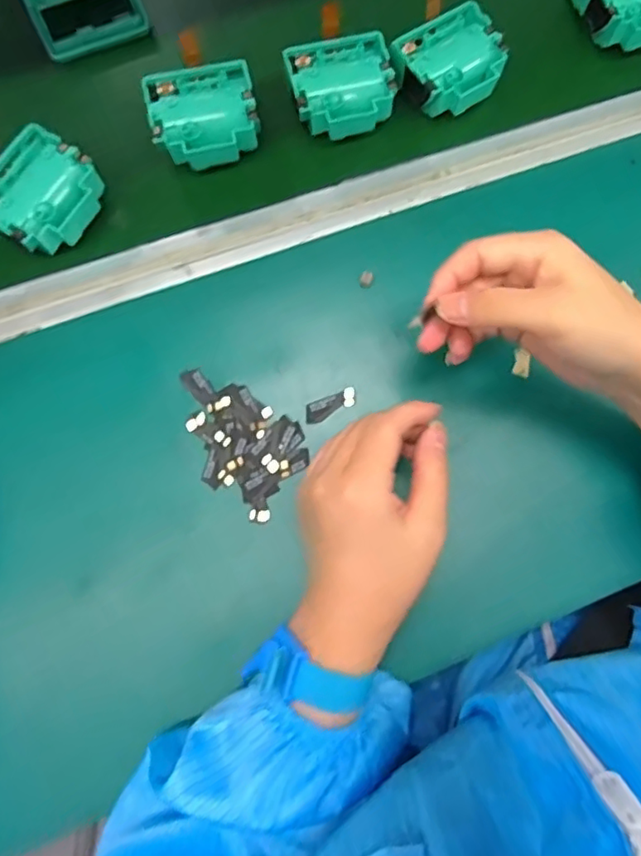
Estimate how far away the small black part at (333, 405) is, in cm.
40.9
